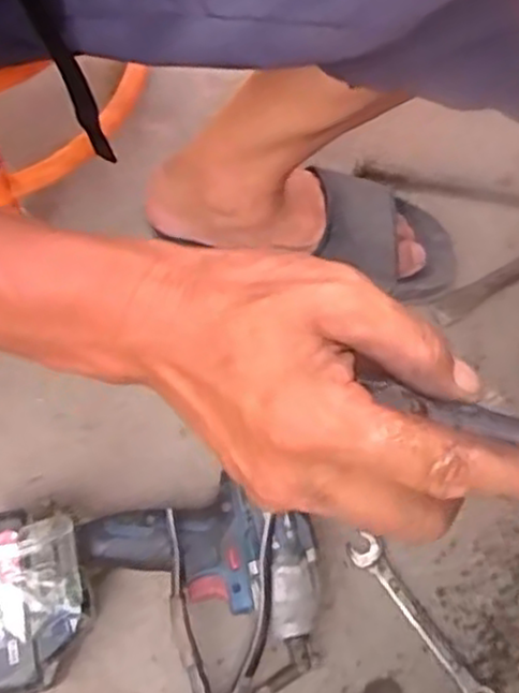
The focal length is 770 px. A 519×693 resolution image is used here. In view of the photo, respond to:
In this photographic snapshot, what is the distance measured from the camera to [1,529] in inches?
21.35

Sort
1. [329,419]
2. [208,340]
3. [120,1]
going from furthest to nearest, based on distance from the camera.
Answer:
[120,1] → [208,340] → [329,419]

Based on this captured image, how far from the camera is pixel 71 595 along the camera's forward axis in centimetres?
53.3

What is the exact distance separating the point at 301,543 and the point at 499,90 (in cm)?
33.2

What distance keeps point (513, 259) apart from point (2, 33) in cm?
48.3

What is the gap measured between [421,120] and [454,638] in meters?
0.467

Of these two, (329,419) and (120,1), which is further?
(120,1)

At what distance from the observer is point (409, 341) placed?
0.902 ft

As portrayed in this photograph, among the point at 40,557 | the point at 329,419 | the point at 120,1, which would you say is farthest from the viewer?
the point at 40,557

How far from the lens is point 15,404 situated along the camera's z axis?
640 millimetres

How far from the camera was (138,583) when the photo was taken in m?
0.594

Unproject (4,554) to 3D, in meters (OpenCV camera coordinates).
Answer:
(-0.173, 0.138, 0.538)

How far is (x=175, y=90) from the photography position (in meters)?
0.759

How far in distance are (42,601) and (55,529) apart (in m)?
0.045

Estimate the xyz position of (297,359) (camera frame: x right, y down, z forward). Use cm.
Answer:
(1.2, 0.4, 25.2)

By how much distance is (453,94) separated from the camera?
465 mm

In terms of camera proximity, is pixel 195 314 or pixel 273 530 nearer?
pixel 195 314

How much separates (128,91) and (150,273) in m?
0.440

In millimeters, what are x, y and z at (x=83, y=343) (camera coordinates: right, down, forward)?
(-67, -2, 292)

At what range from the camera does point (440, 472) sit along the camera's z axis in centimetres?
24.7

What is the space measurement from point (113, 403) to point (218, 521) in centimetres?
14.2

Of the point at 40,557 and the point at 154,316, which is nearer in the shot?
the point at 154,316

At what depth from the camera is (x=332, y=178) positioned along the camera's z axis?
69.3 centimetres
